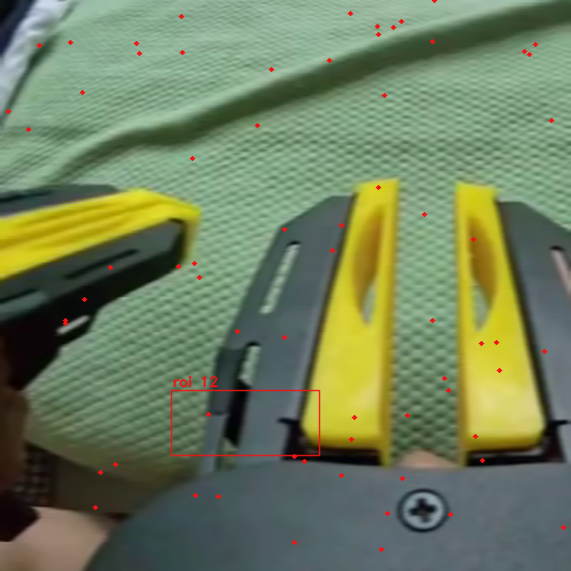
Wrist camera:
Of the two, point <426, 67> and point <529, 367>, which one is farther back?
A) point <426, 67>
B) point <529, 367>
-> A
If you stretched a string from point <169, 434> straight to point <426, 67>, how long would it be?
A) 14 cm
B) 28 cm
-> B
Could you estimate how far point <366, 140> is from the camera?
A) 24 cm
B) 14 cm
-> A
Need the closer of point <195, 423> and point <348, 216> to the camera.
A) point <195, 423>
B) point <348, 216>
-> B
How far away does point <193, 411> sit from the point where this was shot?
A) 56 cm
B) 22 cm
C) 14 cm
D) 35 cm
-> B
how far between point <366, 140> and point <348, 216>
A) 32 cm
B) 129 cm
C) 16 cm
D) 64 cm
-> C
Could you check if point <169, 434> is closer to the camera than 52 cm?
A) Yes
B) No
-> A
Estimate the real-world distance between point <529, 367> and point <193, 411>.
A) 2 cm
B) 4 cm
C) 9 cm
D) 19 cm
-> D
